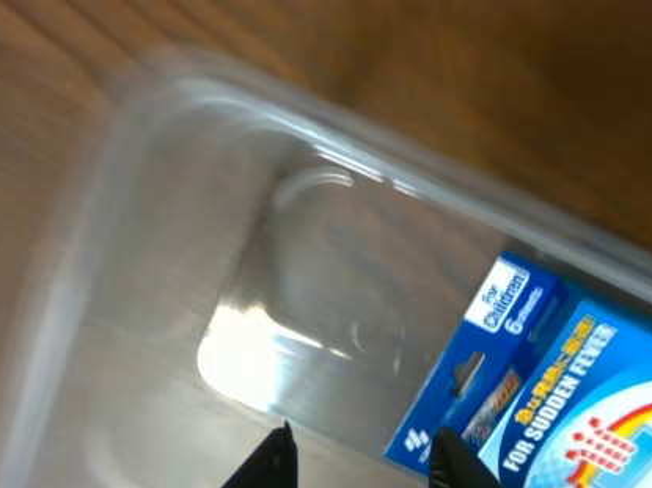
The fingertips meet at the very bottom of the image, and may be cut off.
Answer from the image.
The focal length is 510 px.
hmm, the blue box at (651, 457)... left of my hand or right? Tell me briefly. Confirmed: right.
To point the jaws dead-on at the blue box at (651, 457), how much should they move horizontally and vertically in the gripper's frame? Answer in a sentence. You'd move 9.4 centimetres to the right and 5.0 centimetres down.
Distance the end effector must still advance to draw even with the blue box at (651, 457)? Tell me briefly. Roughly 5.5 centimetres ahead of the tips.
